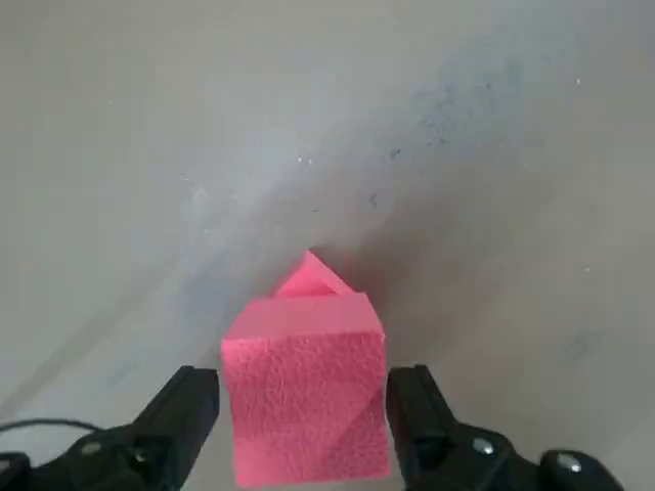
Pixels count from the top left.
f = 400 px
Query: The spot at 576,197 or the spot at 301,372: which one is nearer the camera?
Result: the spot at 301,372
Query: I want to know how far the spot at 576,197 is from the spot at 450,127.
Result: 99mm
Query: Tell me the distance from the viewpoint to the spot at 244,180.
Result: 255mm
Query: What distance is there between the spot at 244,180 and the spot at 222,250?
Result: 47mm
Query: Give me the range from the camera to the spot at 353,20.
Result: 247mm
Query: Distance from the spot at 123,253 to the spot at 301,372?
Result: 174mm
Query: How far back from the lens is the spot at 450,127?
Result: 256mm
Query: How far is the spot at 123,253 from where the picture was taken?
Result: 257mm
